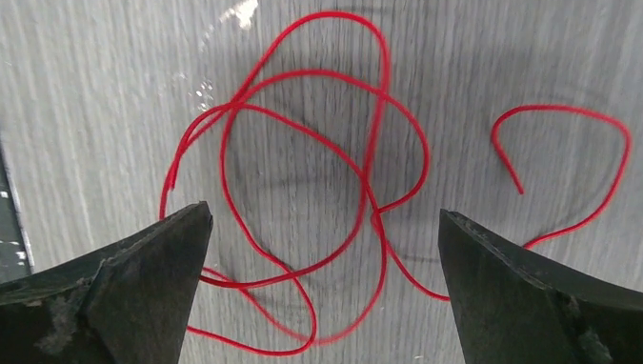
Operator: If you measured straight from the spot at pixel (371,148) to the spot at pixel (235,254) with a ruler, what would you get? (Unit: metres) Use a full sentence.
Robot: The real-world distance between the spot at pixel (371,148) and the spot at pixel (235,254) is approximately 0.074 metres.
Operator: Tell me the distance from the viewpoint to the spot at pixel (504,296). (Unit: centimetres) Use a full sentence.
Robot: From the lens, the spot at pixel (504,296) is about 9.4 centimetres away.
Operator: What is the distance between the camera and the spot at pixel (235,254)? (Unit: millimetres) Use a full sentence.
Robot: The spot at pixel (235,254) lies at roughly 178 millimetres from the camera.
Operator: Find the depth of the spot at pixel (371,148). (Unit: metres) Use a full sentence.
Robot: The spot at pixel (371,148) has a depth from the camera of 0.158 metres.
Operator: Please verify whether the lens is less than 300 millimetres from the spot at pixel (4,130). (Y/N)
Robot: Y.
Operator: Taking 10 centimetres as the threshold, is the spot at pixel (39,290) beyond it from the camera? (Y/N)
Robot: N.
